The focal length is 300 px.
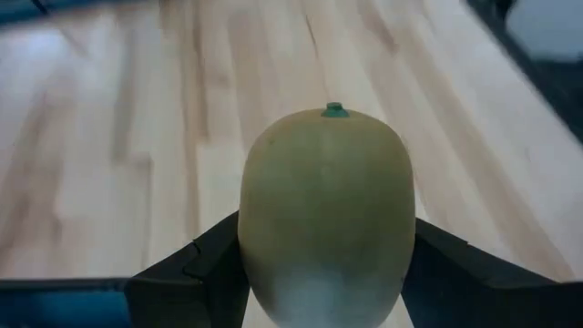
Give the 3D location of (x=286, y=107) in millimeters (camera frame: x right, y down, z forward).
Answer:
(-7, -57, 287)

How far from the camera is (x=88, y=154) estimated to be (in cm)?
28.5

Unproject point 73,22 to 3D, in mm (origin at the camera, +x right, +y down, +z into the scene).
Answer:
(-295, -193, 390)

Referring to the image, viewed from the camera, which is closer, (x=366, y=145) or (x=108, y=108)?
(x=366, y=145)

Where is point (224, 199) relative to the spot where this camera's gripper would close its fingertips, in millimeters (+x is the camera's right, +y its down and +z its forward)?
(-68, 8, 139)

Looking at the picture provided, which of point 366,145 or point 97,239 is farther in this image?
point 97,239

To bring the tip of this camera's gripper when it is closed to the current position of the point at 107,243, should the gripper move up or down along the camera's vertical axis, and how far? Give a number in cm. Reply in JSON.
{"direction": "down", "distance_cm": 4.4}

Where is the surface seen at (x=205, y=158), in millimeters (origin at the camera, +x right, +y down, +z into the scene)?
(-81, -8, 269)

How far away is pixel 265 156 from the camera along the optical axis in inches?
2.96

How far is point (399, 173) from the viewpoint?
0.073 m

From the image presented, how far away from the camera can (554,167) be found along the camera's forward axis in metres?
0.232

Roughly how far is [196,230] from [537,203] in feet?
0.868

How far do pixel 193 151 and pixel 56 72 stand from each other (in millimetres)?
226

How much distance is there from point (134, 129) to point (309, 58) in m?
0.194

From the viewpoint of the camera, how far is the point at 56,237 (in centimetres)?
24.7

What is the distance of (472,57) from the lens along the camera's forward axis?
0.964 feet

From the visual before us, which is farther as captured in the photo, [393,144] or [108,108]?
[108,108]

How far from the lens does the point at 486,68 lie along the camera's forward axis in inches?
11.25

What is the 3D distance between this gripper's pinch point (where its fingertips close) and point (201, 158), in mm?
188

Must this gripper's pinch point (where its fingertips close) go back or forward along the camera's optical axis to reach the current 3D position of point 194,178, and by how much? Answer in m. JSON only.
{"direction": "forward", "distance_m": 0.151}

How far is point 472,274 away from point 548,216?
21.7 centimetres

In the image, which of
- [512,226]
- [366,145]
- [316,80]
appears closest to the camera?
[366,145]

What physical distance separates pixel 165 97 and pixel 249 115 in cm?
9.7

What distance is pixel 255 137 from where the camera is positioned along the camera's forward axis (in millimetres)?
274

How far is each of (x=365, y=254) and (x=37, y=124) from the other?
38.2 cm

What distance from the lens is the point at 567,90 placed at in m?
0.264

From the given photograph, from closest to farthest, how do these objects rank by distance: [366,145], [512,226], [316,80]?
1. [366,145]
2. [512,226]
3. [316,80]
